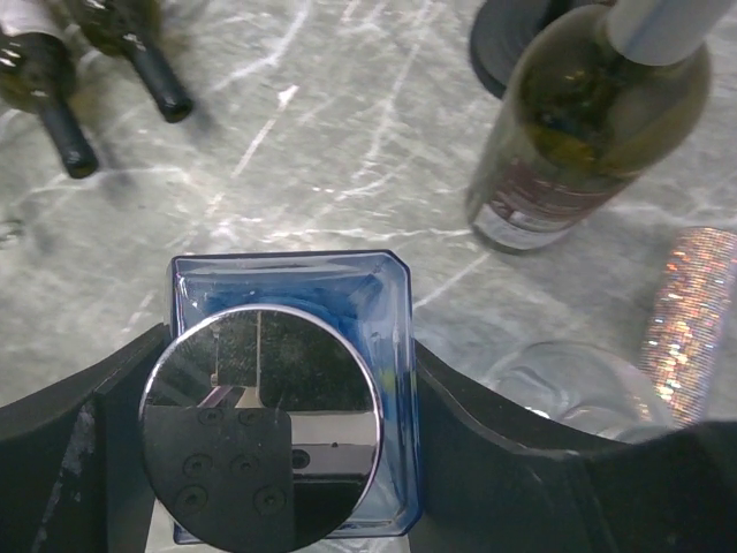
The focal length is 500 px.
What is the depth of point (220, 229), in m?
0.428
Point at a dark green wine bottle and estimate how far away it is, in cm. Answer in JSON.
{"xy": [22, 52], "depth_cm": 41.1}
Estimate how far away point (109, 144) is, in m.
0.463
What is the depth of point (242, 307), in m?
0.087
